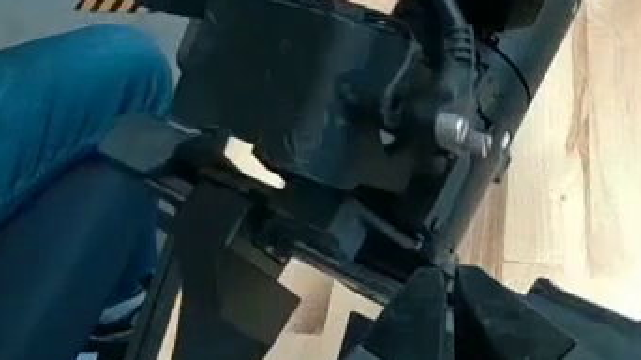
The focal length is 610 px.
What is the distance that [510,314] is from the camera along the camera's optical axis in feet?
0.262

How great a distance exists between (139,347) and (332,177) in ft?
0.862

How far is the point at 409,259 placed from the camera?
0.164m

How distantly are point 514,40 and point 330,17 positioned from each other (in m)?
0.085

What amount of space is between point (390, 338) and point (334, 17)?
2.90 inches

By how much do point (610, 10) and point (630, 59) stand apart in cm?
4.5

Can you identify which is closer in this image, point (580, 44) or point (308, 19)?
point (308, 19)

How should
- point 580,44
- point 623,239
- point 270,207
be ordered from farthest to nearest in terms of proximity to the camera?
point 580,44 > point 623,239 > point 270,207

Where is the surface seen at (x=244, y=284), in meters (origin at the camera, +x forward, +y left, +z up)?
(0.191, 0.023, -0.032)

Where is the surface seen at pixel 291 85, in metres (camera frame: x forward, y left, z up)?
(0.129, 0.006, 0.020)

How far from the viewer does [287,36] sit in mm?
131

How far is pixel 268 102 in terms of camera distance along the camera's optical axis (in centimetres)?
13.2

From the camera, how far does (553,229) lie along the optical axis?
0.331 meters

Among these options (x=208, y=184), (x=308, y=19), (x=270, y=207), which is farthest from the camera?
(x=208, y=184)

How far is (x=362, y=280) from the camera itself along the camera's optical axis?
0.569 feet

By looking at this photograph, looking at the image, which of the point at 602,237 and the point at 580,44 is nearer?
the point at 602,237

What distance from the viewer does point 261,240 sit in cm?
18.6

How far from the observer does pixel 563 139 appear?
35.8cm

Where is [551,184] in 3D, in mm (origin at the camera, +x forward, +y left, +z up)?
(344, -136, -3)

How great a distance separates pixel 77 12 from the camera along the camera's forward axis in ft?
6.223

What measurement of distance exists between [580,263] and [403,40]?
0.241 metres

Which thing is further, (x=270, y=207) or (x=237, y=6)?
(x=270, y=207)

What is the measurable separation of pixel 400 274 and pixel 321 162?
5.3 cm
